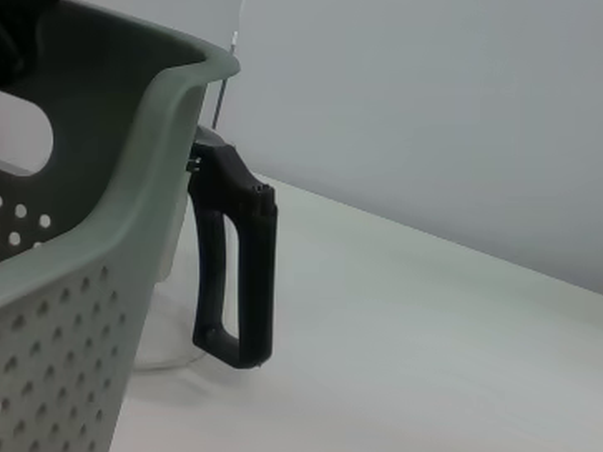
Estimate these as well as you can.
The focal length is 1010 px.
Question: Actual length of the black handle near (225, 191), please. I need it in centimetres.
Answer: The physical length of the black handle near (225, 191) comes to roughly 10.9 centimeters.

